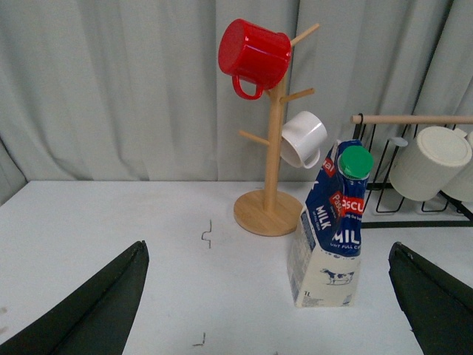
Q: Put a dot at the midpoint of the white mug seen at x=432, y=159 and the green cap seen at x=355, y=162: is the white mug to the dot's left or right?
A) left
B) right
A: B)
Q: In a frame centered on the wooden mug tree with image x pointing right, is the x coordinate of the green cap seen at x=355, y=162 positive or negative?
A) negative
B) positive
A: B)
Q: If a radar at the camera scanned the scene, which of the wooden mug tree or the green cap seen at x=355, y=162 would give the longer echo delay?
A) the green cap
B) the wooden mug tree
A: B)
Q: If this photo were flipped left-to-right, on which side would the white mug appear, right or left?
A) right
B) left
A: B)
Q: For an observer way out past the white mug and the green cap seen at x=355, y=162, facing the camera, which would be the foreground object, the green cap seen at x=355, y=162 or the white mug?
A) the green cap
B) the white mug
A: B)
Q: Ranking the objects by how close they appear to the image's bottom edge, closest first, does the wooden mug tree rank above the cup?
A) no
B) yes
A: B)
